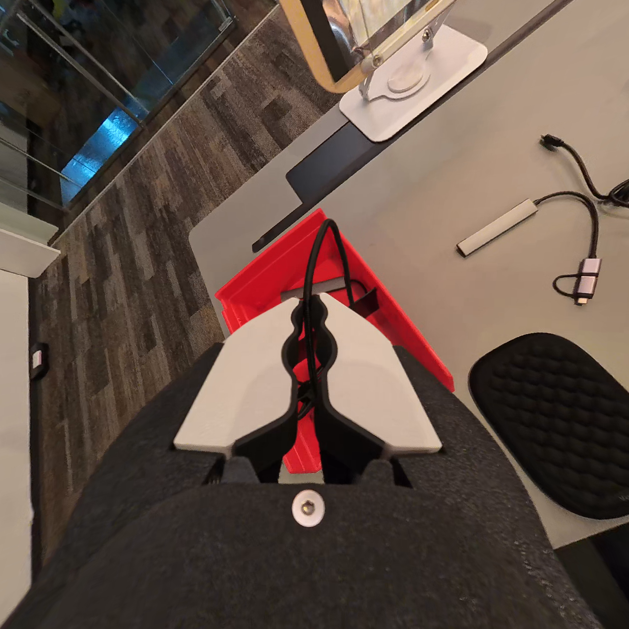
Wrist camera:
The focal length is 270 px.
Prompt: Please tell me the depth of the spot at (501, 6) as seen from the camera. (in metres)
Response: Close to 0.476 m.

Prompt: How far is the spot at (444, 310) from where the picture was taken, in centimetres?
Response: Depth: 38.8 cm.

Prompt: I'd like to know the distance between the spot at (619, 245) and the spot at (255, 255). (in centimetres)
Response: Straight line: 53.6 cm.

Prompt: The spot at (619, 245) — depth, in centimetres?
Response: 32.9 cm, roughly.

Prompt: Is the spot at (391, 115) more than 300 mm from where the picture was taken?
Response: Yes.

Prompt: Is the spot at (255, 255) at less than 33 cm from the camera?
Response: No.

